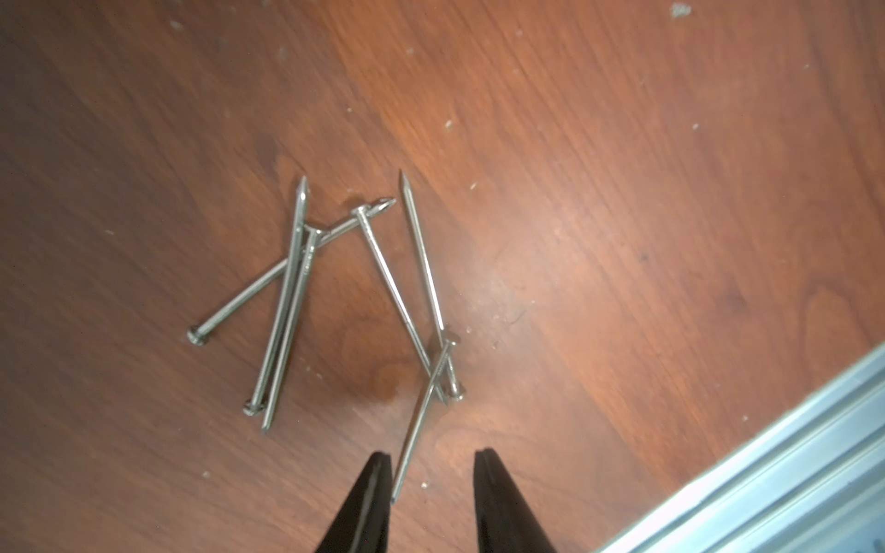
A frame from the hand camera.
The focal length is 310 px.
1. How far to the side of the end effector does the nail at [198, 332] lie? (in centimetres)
7.8 centimetres left to line up with the nail at [198, 332].
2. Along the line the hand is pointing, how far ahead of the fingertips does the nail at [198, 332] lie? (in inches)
0.8 inches from the fingertips.
